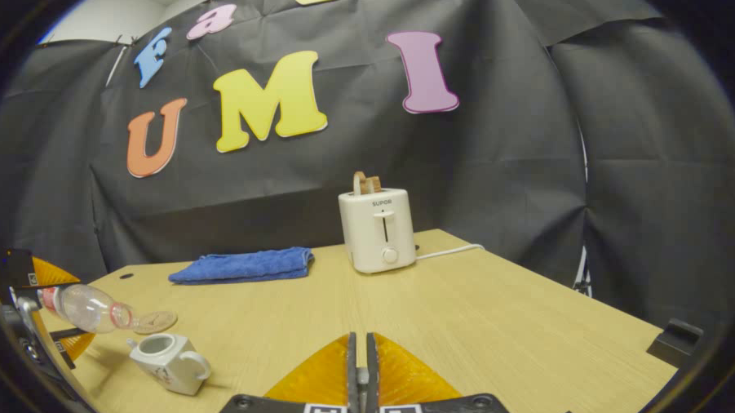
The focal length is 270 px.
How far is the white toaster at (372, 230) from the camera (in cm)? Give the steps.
Real span: about 13.3 cm
Edges: (344, 235), (412, 225)
Span in the image = sqrt((412 - 344)^2 + (235 - 225)^2) = 69 px
Distance from the camera = focal length * real span / span in the image = 270 * 13.3 / 69 = 52.0 cm
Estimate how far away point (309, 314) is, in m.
0.381
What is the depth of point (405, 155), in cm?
70.6
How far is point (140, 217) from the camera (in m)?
0.800
